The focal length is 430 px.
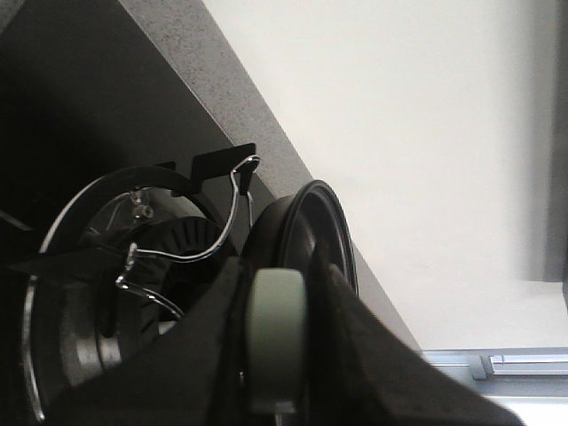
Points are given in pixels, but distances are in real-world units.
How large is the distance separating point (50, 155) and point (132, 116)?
7.3 centimetres

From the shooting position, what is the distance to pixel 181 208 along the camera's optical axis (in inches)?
11.57

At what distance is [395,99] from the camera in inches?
18.13

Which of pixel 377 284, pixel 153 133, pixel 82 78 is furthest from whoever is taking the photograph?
pixel 377 284

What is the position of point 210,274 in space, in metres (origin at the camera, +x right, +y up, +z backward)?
(-0.046, -0.051, -0.271)

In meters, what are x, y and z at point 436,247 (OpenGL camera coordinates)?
(0.249, -0.089, -0.718)

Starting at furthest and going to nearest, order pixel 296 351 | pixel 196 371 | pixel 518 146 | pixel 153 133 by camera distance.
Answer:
pixel 518 146
pixel 153 133
pixel 296 351
pixel 196 371

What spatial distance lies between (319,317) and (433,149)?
458 millimetres

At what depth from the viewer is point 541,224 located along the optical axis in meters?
0.62

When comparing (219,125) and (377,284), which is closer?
(219,125)

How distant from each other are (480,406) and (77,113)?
242 mm

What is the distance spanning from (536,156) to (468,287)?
393 mm

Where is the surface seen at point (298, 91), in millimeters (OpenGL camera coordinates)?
(15, 110, -471)

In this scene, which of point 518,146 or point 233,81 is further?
point 518,146

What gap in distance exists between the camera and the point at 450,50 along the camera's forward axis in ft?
1.31

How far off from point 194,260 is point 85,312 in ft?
0.19

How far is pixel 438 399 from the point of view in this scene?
0.203 ft

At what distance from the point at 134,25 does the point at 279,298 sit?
26.6 centimetres

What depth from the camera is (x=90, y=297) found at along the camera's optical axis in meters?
0.21

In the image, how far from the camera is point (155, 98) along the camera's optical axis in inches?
12.23

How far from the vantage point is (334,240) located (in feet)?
0.86

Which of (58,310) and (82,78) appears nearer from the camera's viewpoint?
(58,310)

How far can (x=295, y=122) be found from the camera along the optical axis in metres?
0.51
